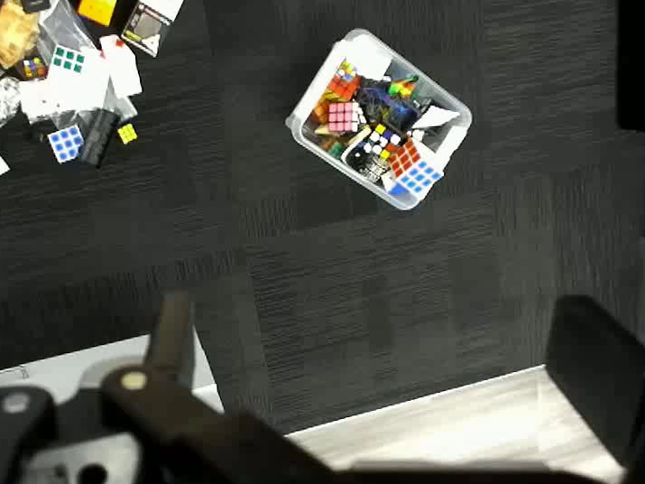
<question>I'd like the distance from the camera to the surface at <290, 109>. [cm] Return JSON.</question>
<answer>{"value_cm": 148.1}</answer>
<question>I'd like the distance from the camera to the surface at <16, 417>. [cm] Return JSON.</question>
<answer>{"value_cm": 9.7}</answer>
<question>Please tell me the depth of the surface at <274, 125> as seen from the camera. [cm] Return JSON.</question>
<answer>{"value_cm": 148.0}</answer>
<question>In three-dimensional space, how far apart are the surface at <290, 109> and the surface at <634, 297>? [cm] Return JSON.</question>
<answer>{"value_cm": 112.9}</answer>
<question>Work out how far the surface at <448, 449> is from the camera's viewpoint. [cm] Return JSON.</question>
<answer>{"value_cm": 187.5}</answer>
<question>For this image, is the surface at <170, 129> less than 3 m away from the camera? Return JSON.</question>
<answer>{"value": true}</answer>
